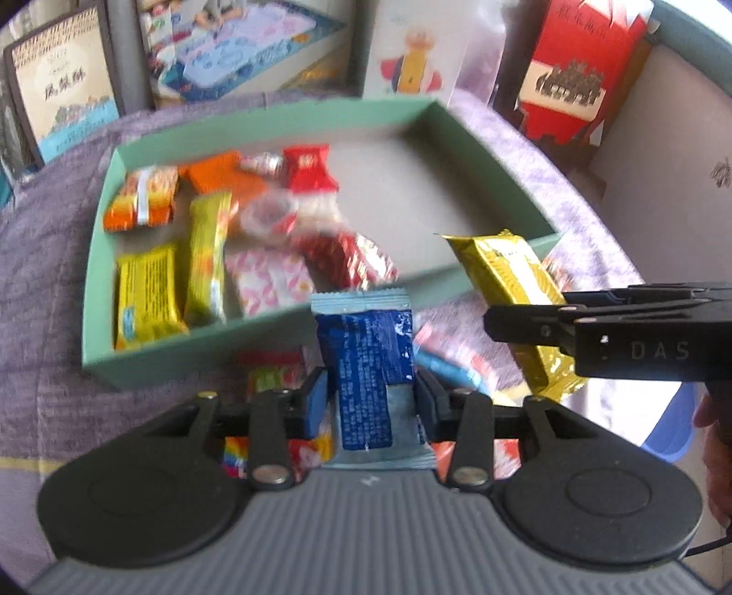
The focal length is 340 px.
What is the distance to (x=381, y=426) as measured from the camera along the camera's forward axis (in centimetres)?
12.8

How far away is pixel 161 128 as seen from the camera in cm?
35.9

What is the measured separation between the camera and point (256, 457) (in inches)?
2.58

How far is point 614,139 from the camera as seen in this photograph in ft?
3.09

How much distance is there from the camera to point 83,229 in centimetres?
26.1

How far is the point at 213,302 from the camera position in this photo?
0.22 m

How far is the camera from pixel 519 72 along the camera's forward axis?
2.232ft

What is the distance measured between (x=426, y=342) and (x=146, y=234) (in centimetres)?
25.7

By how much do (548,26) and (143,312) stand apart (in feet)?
3.17

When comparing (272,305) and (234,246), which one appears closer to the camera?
(272,305)

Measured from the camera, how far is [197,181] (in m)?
0.28

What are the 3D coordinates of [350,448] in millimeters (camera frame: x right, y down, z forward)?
(-8, 60, 125)

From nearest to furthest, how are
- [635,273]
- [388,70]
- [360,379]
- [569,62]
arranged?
[360,379] → [635,273] → [388,70] → [569,62]

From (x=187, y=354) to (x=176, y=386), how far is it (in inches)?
1.67

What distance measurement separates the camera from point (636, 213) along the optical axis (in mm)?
943

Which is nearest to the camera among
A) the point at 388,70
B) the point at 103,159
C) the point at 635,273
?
the point at 103,159

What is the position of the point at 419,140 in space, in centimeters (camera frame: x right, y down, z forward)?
(6.2, -19.3, 39.3)

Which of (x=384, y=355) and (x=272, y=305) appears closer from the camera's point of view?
(x=384, y=355)

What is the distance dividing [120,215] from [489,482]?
11.85 inches

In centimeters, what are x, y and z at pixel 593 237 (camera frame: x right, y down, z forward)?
(28.6, -7.4, 36.6)

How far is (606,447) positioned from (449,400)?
5.2 cm

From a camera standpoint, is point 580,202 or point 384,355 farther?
point 580,202

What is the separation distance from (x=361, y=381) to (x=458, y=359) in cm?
12.1
